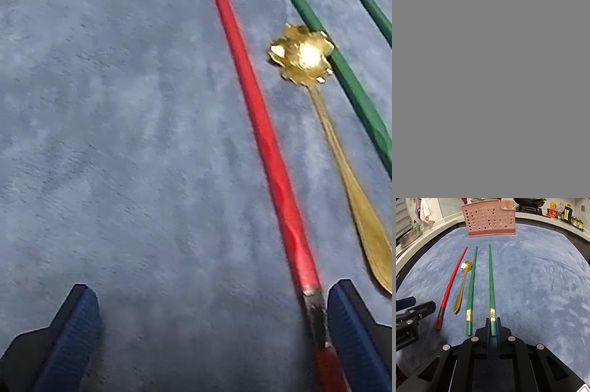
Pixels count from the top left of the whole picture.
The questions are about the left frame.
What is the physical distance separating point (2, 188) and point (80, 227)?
37mm

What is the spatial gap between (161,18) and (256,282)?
13.1 cm

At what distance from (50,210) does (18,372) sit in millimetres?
84

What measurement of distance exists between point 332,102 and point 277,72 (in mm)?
27

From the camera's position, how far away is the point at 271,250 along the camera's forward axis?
153mm

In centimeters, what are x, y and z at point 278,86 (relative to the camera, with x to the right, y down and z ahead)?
(3.5, -4.6, 18.4)

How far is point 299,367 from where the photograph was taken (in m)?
0.135

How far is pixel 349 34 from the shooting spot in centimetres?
20.0

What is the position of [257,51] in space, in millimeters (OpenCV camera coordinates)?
(27, -64, 193)

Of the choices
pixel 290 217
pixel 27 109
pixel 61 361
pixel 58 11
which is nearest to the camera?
pixel 61 361

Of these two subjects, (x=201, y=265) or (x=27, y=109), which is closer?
(x=201, y=265)

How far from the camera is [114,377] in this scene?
13.4 centimetres

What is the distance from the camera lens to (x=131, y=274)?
149 mm

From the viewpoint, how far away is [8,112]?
7.03 inches

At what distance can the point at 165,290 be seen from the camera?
14.7cm

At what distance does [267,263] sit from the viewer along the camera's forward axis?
15.1 centimetres

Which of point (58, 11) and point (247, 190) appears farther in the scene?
point (58, 11)
